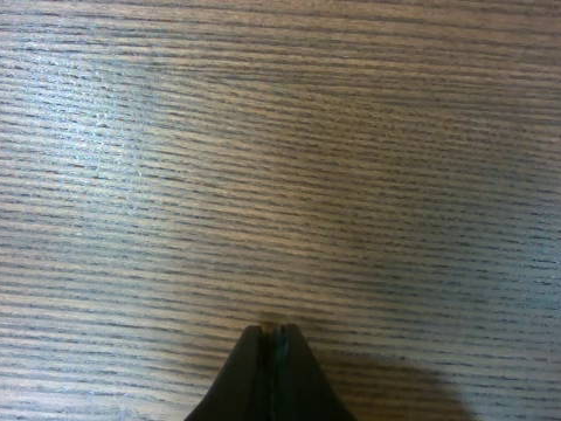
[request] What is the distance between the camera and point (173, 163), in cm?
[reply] It's about 9.8cm away.
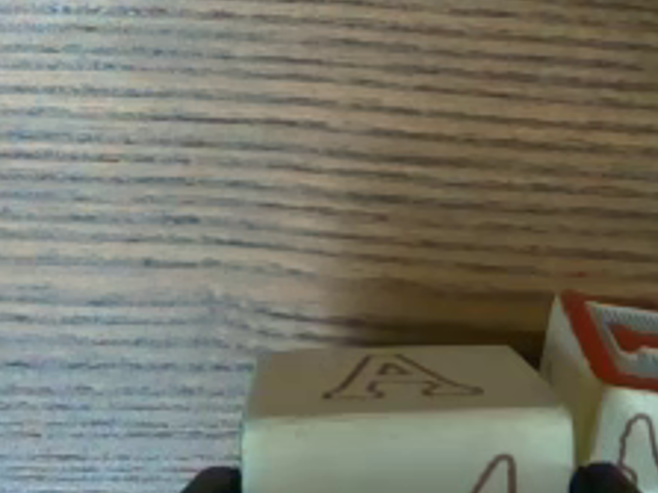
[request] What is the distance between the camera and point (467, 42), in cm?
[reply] It's about 12.1cm away.
